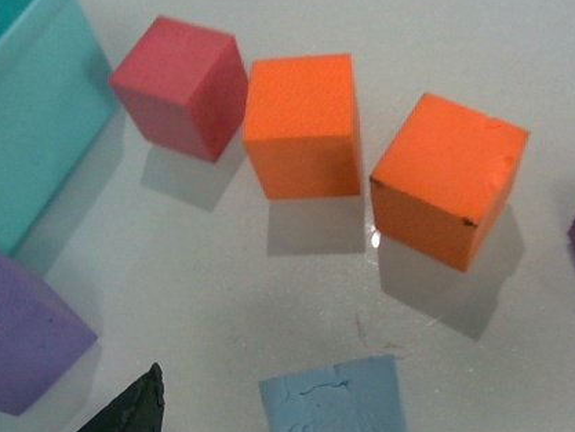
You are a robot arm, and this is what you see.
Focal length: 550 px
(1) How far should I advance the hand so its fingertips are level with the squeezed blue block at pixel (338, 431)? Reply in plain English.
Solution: The gripper's remaining advance to be level with the squeezed blue block at pixel (338, 431) is 0.084 m.
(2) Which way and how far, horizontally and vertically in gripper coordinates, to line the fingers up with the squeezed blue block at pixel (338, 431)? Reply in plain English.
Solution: In the gripper's own frame, pointing the fingers straight at the squeezed blue block at pixel (338, 431) calls for a shift of 0.003 m left and 0.107 m down.
